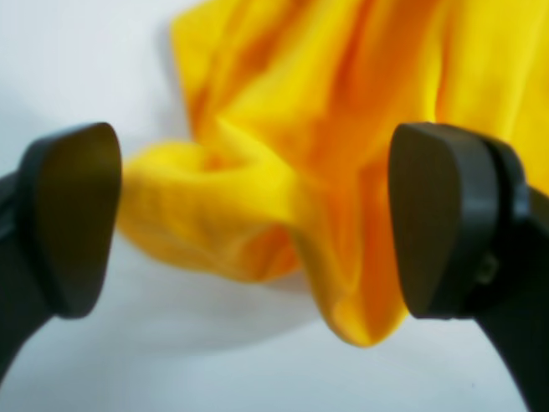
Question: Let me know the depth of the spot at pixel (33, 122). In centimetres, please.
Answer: 20.0 cm from the camera.

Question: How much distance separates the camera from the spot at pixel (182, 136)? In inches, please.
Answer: 7.5 in from the camera.

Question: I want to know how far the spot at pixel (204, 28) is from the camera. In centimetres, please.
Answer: 17.8 cm.

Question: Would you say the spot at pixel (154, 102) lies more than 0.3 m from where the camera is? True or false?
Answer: false

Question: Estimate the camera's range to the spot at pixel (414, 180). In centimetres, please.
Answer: It's roughly 9.0 cm from the lens.

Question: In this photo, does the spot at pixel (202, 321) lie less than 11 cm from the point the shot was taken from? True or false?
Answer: false

